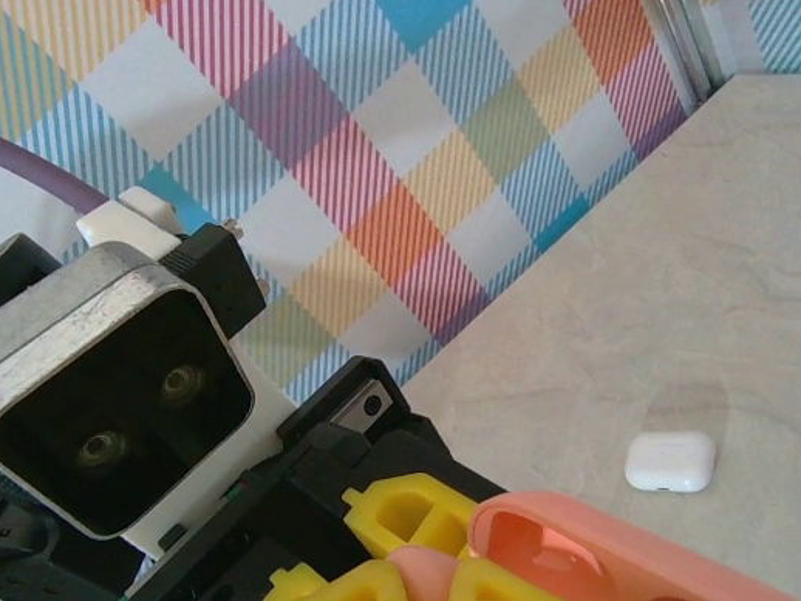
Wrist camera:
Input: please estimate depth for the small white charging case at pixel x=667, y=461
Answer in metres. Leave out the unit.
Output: 0.42
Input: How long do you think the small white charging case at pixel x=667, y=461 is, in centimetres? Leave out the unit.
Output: 6
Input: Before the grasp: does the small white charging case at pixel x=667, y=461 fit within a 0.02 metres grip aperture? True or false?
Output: False.
